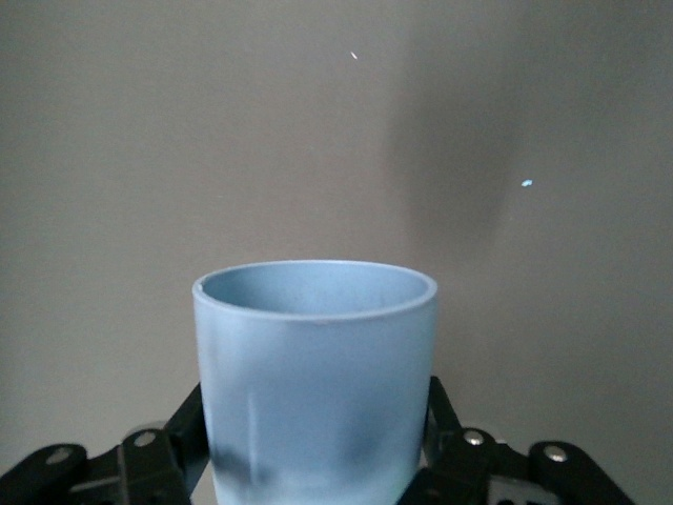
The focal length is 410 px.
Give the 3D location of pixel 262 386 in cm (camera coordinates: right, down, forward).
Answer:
(-1.9, 3.3, 10.2)

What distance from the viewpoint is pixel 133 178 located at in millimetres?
329

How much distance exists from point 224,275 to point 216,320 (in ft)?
0.142

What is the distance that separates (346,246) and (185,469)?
0.739 ft

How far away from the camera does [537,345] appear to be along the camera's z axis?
33.3 cm

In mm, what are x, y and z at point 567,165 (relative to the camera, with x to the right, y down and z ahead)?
(169, -65, 299)

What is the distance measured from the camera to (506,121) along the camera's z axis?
295 millimetres

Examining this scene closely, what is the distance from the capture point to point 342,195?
318mm

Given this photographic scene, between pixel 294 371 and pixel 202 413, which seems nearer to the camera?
pixel 294 371

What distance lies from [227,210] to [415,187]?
151mm

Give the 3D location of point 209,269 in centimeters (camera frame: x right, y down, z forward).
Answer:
(-10.9, 1.3, 34.2)

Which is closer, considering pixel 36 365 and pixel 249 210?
pixel 249 210

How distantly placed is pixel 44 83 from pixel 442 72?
1.006ft

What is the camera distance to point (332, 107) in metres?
0.303

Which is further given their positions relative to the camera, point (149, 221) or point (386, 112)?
point (149, 221)

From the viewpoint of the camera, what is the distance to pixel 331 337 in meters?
0.098

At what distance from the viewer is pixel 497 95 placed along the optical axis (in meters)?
0.292

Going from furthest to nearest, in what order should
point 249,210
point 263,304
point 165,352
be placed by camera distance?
1. point 165,352
2. point 249,210
3. point 263,304

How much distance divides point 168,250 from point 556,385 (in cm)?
34.6

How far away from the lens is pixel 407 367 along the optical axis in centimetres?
11.8

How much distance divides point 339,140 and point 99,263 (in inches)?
9.10

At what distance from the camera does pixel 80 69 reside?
0.312m

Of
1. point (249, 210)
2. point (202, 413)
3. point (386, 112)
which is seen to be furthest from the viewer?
point (249, 210)
